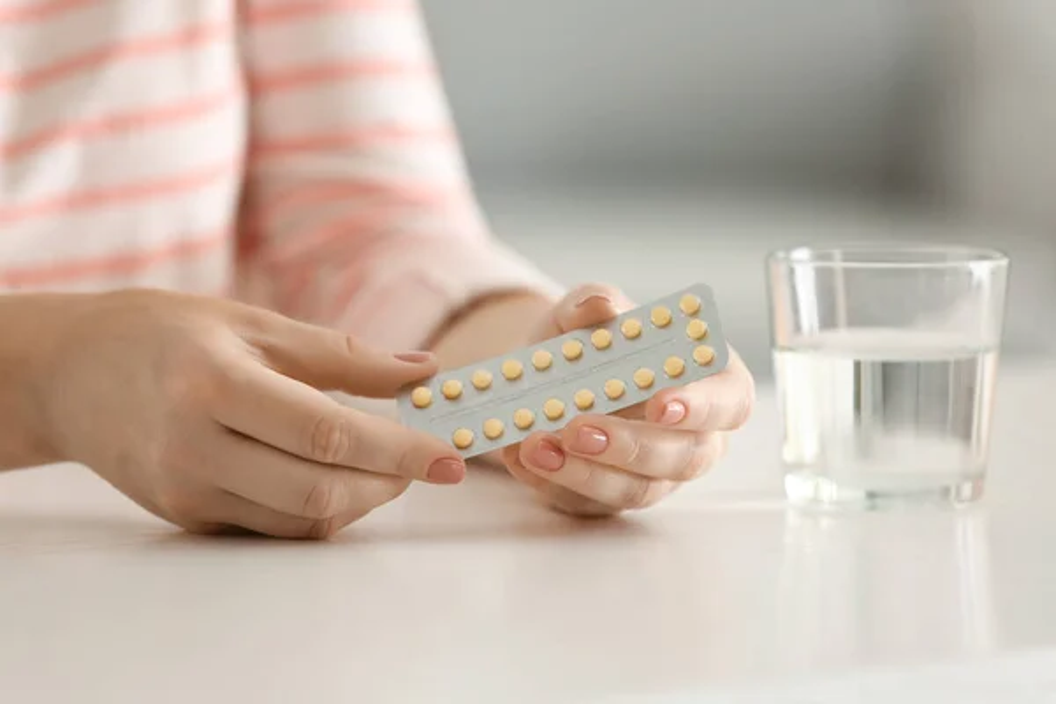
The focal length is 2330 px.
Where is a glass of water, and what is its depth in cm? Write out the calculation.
Position in the image: (886, 370)
Opposite edges: (873, 506), (896, 245)
Apparent span = sqrt((896 - 873)**2 + (506 - 245)**2) = 262 px
Actual span ~ 8.9 cm
Distance from the camera = focal length * actual span / apparent span = 2330 * 8.9 / 262 = 79.1 cm
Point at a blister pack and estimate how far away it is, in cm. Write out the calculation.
Position in the image: (571, 375)
Opposite edges: (409, 425), (718, 326)
Apparent span = sqrt((718 - 409)**2 + (425 - 326)**2) = 324 px
Actual span ~ 10.3 cm
Distance from the camera = focal length * actual span / apparent span = 2330 * 10.3 / 324 = 74.1 cm
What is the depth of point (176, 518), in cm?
74.0
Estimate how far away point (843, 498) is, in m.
0.79
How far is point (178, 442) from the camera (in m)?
0.71
